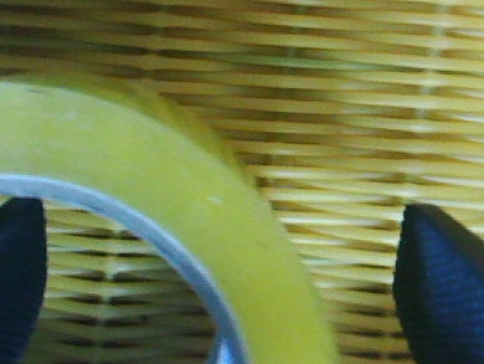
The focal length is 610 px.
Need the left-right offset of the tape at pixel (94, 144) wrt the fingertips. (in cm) 2.4 cm to the left.
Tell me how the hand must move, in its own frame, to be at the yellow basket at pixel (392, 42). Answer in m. 0.039 m to the right, 0.029 m up, 0.052 m forward.
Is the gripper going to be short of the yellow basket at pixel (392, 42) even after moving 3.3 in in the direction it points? No.
